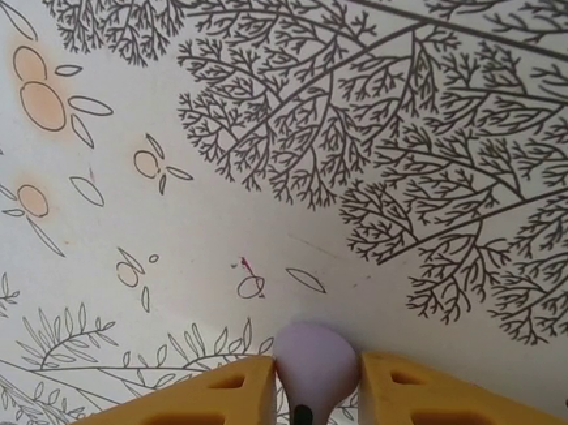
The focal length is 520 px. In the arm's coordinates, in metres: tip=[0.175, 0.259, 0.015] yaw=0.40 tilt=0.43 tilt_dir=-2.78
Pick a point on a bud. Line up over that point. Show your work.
Bud: pixel (314, 366)
Going straight down, the gripper lands at: (317, 380)
Gap right in the image ≈ 0.000 m
Gap up in the image ≈ 0.004 m
Image right, in the arm's axes = (cos(yaw), sin(yaw)) = (cos(0.40), sin(0.40)) = (0.921, 0.389)
Image up, in the arm's axes = (-sin(yaw), cos(yaw)) = (-0.389, 0.921)
Move = gap right · image right + gap up · image up = 0.000 · (0.921, 0.389) + 0.004 · (-0.389, 0.921) = (-0.002, 0.004) m
New position = tip + move = (0.175, 0.259) + (-0.002, 0.004) = (0.173, 0.263) m
Distance to move = √((-0.002)² + 0.004²) = 0.004 m
Lined up before the move (within 0.02 m)? 0.004 < 0.02, so yes
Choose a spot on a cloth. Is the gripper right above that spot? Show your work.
Cloth: pixel (485, 78)
Going straight down, the gripper lands at: (317, 380)
Gap right in the image ≈ 0.022 m
Gap up in the image ≈ 0.056 m
Image right, in the arm's axes = (cos(yaw), sin(yaw)) = (cos(0.40), sin(0.40)) = (0.921, 0.389)
Image up, in the arm's axes = (-sin(yaw), cos(yaw)) = (-0.389, 0.921)
Move = gap right · image right + gap up · image up = 0.022 · (0.921, 0.389) + 0.056 · (-0.389, 0.921) = (-0.002, 0.060) m
New position = tip + move = (0.175, 0.259) + (-0.002, 0.060) = (0.173, 0.319) m
Distance to move = √((-0.002)² + 0.060²) = 0.060 m
Lined up (within 0.02 m)? 0.060 ≥ 0.02, so no
